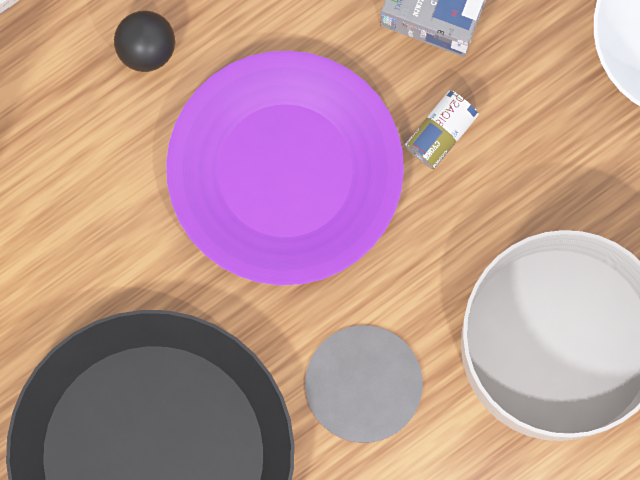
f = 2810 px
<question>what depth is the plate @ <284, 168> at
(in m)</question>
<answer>2.40 meters</answer>
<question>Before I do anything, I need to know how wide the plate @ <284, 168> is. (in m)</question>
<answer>0.20 meters</answer>
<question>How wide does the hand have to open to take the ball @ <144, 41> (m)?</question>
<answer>0.05 meters</answer>
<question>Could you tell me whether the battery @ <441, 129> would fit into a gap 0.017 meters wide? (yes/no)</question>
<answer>no</answer>
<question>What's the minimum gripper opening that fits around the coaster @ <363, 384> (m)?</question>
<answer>0.10 meters</answer>
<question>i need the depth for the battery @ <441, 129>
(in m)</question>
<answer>2.38 meters</answer>
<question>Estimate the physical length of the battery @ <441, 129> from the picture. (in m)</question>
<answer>0.06 meters</answer>
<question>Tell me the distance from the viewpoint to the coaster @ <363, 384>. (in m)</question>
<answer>2.38 meters</answer>
